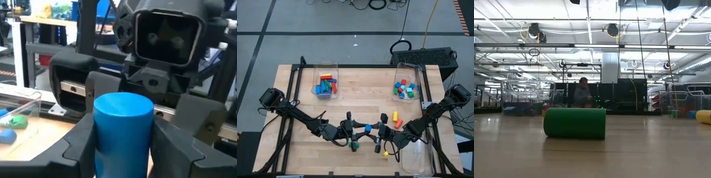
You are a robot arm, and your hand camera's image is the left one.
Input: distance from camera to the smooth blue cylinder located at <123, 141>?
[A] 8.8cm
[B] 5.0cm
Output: [A]
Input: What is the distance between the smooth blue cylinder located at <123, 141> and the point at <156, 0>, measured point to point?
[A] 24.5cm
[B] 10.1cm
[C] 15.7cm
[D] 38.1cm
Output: [B]
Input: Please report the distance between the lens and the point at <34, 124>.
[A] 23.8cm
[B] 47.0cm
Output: [B]
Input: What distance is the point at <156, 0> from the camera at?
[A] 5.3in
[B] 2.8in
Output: [A]
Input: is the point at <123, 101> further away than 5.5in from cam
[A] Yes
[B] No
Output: [B]
